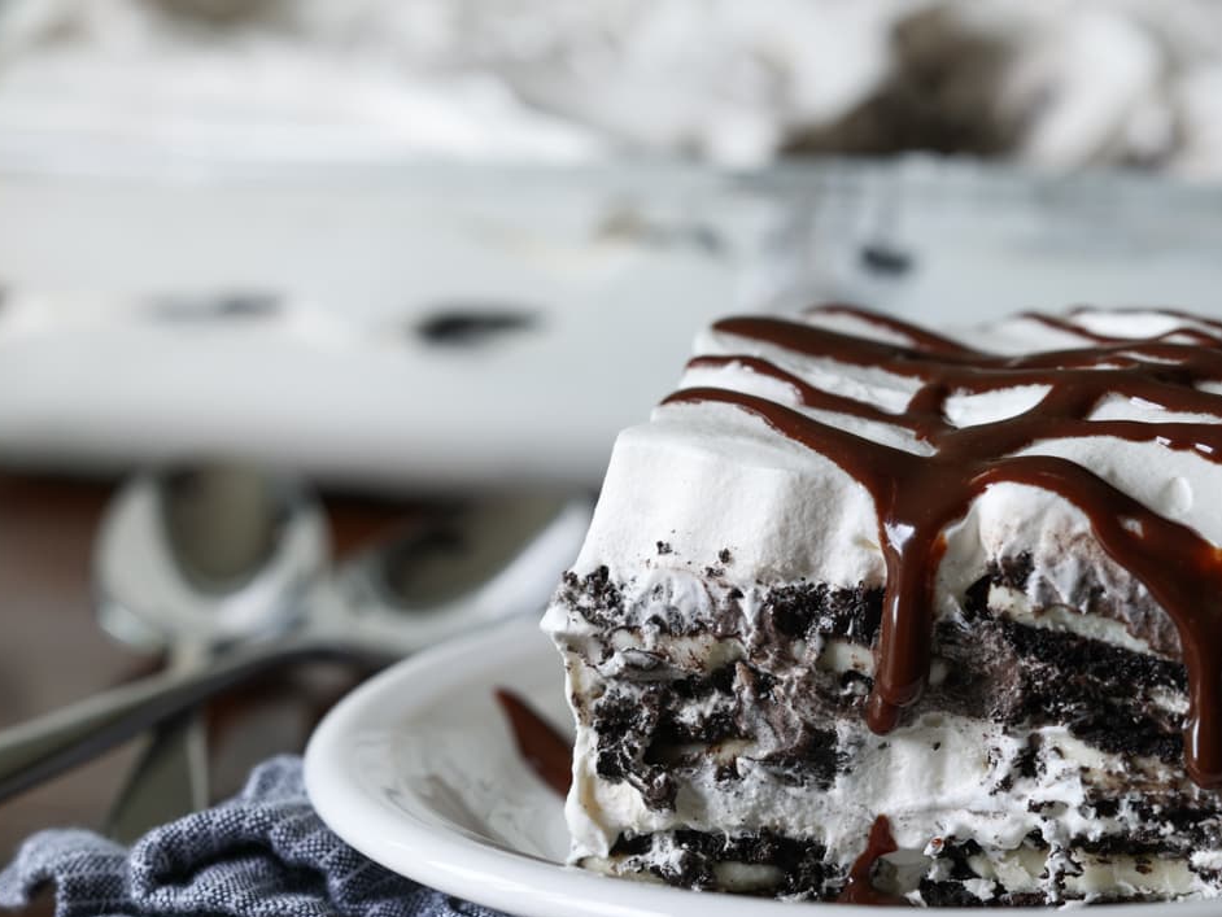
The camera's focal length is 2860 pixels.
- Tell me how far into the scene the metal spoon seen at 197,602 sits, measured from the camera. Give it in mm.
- 448 millimeters.
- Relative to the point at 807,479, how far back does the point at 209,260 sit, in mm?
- 189 millimeters.
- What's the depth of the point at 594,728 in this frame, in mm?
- 307 millimeters.
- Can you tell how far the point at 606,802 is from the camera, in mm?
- 309 millimeters.
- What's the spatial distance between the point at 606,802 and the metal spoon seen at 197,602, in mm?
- 161 millimeters.
